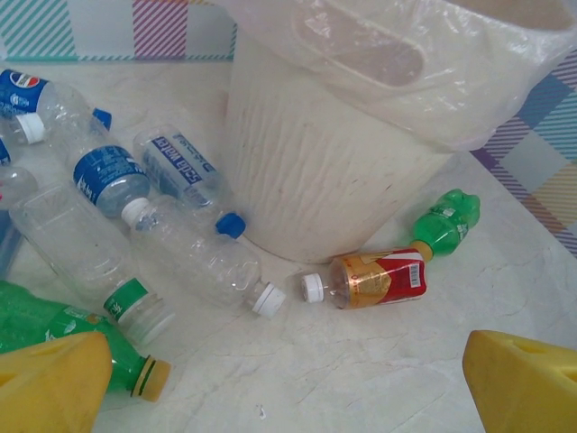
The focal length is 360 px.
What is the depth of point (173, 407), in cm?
29.7
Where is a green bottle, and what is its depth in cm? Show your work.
Location: (442, 229)
Edges: (431, 207), (462, 239)
Size in the image = √((462 − 431)² + (239 − 207)²) = 45 px
Actual size ≈ 5.6 cm
Depth = focal length × actual size ÷ size in the image = 360 × 5.6 ÷ 45 = 44.8 cm
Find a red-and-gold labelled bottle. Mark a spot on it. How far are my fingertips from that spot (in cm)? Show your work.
Where the fingertips would meet: at (286, 351), depth ≈ 9.3 cm
Red-and-gold labelled bottle: at (361, 280), depth ≈ 36.9 cm
Ahead = object depth − fingertip depth = 36.9 − 9.3 = 27.6 cm
Right of the fingertips ≈ 8.1 cm
Down from the fingertips ≈ 3.0 cm
Straight-line distance = √(ahead² + right² + down²) = √(27.6² + 8.1² + 3.0²) = 28.9 cm
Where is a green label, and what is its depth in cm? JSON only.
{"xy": [132, 290], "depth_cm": 30.5}
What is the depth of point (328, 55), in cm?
22.3
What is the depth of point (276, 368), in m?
0.341
